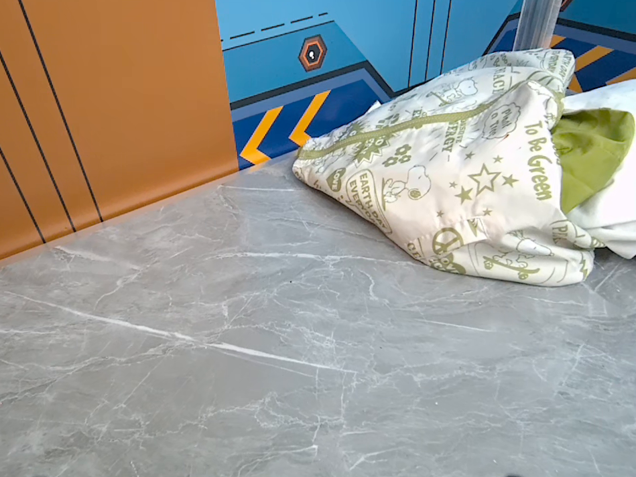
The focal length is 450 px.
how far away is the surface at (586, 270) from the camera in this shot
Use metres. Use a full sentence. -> From the lens, the surface at (586, 270) is about 0.446 m away.
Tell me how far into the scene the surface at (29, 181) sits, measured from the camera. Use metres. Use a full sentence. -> The distance from the camera to the surface at (29, 181) is 0.500 m.
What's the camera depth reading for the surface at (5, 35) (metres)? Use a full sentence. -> The z-distance from the camera to the surface at (5, 35) is 0.427 m.
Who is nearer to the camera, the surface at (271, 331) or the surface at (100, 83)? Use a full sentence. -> Of the surface at (100, 83) and the surface at (271, 331), the one nearer the lens is the surface at (271, 331).
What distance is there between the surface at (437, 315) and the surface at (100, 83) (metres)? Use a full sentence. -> distance from the surface at (437, 315) to the surface at (100, 83) is roughly 0.431 m
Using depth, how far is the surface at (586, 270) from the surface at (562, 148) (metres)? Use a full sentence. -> A string stretched from the surface at (586, 270) to the surface at (562, 148) would measure 0.111 m.
